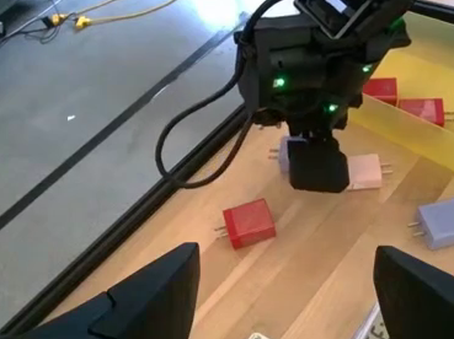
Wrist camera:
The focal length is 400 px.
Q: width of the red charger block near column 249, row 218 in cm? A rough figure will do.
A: 6
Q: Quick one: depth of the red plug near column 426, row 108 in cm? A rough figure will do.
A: 52
